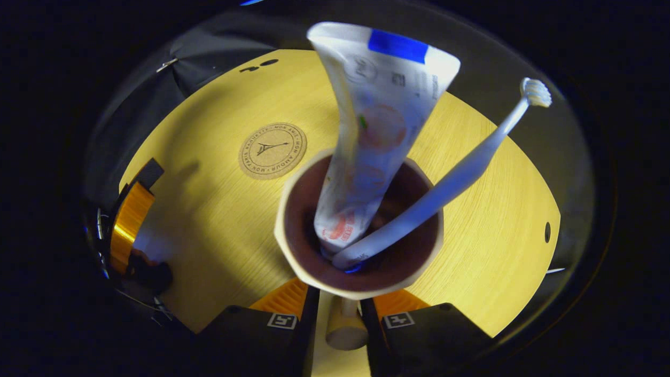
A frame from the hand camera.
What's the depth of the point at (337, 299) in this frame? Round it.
13 cm
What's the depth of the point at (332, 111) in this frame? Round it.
23 cm
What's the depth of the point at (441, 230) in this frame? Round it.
7 cm
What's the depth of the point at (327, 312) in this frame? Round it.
13 cm
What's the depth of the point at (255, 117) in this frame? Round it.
23 cm
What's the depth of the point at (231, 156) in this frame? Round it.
21 cm
